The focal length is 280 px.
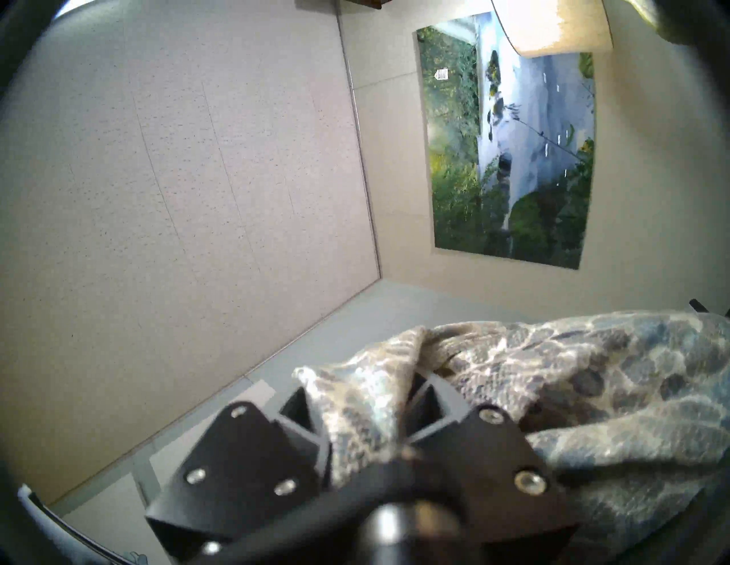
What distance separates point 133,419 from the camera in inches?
41.61

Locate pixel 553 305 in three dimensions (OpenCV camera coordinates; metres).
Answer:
(1.023, 0.116, 1.413)

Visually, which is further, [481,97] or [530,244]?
[530,244]

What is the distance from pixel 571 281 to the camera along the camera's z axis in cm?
130.3

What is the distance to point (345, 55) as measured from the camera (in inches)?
59.55

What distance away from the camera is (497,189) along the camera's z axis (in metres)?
1.347

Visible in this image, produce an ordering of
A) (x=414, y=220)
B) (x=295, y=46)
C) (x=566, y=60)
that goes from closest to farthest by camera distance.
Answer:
(x=566, y=60) → (x=295, y=46) → (x=414, y=220)

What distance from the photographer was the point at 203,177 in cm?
113.8

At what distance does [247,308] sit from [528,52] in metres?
1.537

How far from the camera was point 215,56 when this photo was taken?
101.8 cm

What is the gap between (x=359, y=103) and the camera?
5.314 ft

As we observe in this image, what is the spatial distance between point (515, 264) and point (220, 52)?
1790 millimetres

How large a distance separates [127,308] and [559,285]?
79.59 inches

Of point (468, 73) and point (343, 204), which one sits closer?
point (468, 73)

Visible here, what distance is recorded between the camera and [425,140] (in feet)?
4.810

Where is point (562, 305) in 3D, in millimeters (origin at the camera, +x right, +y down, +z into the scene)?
(1055, 116, 1381)

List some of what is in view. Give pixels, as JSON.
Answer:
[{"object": "cushion", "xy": [592, 374]}]

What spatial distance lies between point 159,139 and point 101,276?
0.590 metres
